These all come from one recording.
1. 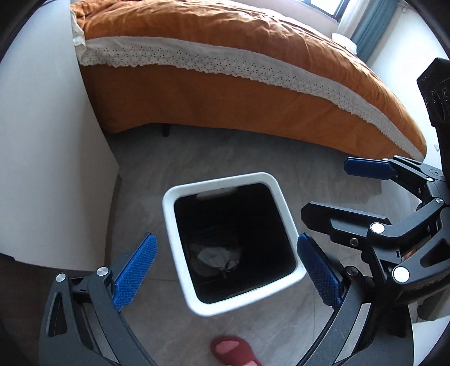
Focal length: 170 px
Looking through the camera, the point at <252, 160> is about 70.4 cm away.
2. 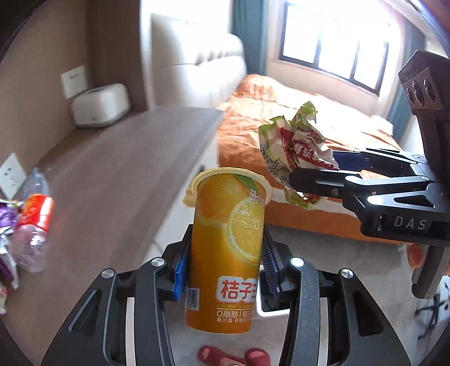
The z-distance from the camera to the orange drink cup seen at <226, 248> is 8.0 cm.
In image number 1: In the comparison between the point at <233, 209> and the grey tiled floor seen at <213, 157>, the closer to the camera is the point at <233, 209>.
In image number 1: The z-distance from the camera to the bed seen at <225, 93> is 43.7 cm.
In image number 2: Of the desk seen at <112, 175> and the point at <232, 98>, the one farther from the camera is the point at <232, 98>.
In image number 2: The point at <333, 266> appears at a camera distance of 87.0 cm.
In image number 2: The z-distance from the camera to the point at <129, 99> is 37.6 cm.
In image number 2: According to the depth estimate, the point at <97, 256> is 13.6 cm from the camera.
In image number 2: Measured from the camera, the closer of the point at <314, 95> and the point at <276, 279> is the point at <276, 279>.
